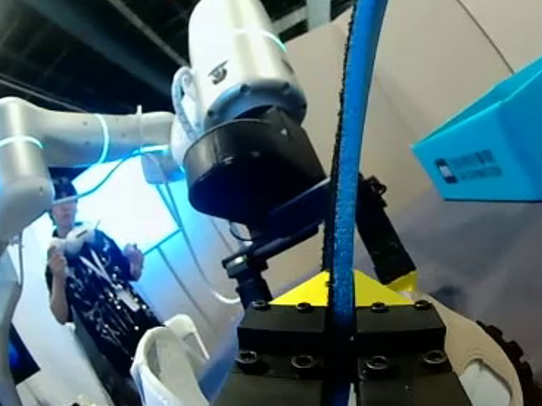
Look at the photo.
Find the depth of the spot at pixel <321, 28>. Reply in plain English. The picture puts the spot at pixel <321, 28> at a depth of 1.88 meters.
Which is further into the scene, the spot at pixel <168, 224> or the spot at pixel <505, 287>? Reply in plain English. Between the spot at pixel <168, 224> and the spot at pixel <505, 287>, the one lying at greater depth is the spot at pixel <168, 224>.
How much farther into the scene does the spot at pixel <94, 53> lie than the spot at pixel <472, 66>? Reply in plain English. In this image, the spot at pixel <94, 53> is behind the spot at pixel <472, 66> by roughly 2.53 meters.
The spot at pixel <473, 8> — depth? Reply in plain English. From where the picture was taken, the spot at pixel <473, 8> is about 1.39 meters away.
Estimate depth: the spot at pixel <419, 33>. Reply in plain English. The spot at pixel <419, 33> has a depth from the camera of 1.62 meters.
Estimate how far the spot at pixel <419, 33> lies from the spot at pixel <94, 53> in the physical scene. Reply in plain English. A straight line from the spot at pixel <94, 53> to the spot at pixel <419, 33> would be 4.78 meters long.
